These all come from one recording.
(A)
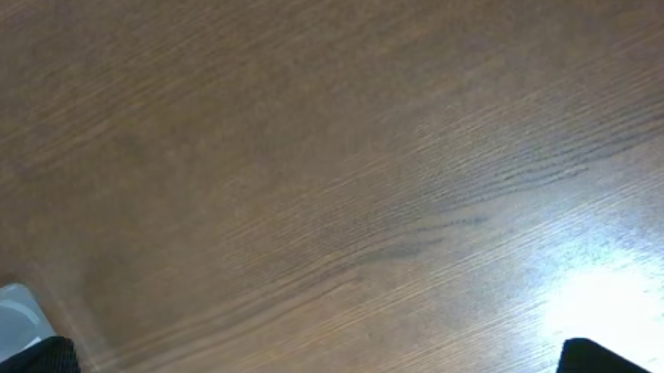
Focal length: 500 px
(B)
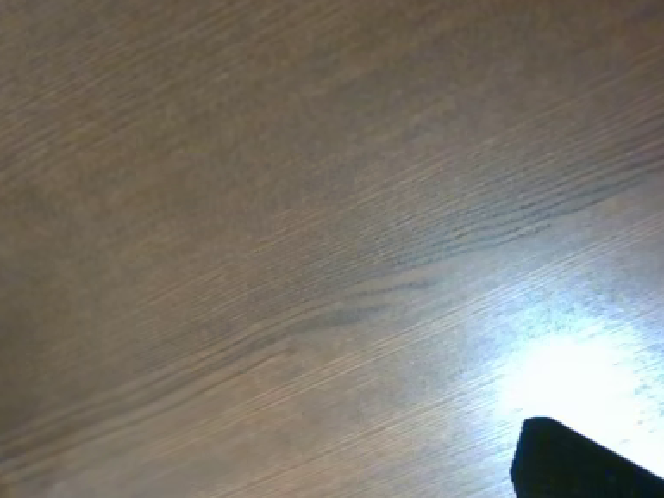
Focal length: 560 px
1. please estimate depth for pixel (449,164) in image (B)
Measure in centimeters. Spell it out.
Thirty-five centimetres
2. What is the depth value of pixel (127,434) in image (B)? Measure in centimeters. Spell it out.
Thirty-five centimetres
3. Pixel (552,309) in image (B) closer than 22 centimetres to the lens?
No
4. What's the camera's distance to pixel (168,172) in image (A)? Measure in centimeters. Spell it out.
Thirty-four centimetres
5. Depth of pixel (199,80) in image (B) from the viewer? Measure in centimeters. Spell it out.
Thirty-two centimetres
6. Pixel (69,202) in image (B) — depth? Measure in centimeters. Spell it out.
Thirty-two centimetres
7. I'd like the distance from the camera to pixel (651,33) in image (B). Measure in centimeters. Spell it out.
Thirty-five centimetres
